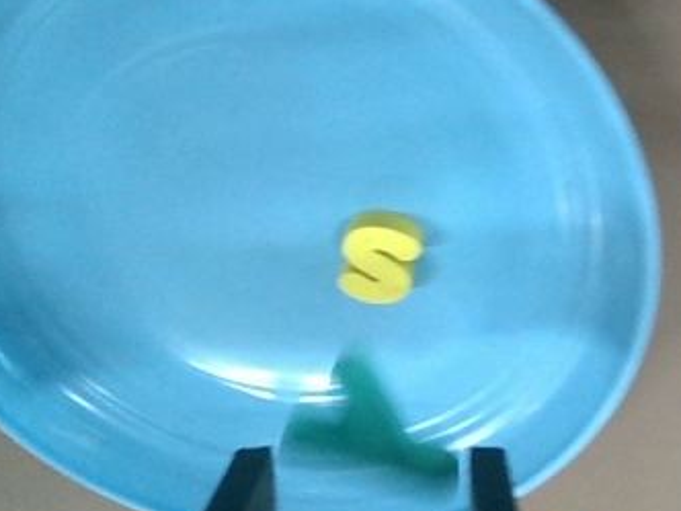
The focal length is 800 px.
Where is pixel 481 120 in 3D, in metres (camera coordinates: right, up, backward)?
(0.033, 0.032, -0.182)

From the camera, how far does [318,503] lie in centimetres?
25.1

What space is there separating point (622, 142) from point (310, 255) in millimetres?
89

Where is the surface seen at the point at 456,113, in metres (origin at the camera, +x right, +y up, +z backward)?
(0.027, 0.033, -0.183)

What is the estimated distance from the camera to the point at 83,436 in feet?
0.828

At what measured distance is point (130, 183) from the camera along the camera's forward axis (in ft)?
0.698

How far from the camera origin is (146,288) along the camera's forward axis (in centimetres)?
23.1

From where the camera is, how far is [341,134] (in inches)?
7.61

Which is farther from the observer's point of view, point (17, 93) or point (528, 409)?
point (528, 409)

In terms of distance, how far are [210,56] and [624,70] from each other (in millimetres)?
98

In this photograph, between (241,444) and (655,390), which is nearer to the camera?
(655,390)

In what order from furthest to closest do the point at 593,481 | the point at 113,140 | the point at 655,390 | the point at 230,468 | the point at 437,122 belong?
the point at 593,481 → the point at 655,390 → the point at 113,140 → the point at 437,122 → the point at 230,468

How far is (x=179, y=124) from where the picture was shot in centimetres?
20.0

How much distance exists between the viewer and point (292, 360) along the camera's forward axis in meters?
0.237

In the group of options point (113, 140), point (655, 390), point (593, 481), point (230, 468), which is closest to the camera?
point (230, 468)

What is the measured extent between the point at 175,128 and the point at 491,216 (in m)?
0.082

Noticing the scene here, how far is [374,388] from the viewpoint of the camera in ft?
0.768

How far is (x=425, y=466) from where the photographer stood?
0.766 ft

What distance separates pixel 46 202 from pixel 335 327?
0.277 ft

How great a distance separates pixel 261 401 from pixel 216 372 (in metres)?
0.016

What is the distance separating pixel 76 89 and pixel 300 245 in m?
0.068

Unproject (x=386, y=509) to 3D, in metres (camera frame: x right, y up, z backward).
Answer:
(0.014, -0.076, -0.245)

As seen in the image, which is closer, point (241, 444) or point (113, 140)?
point (113, 140)
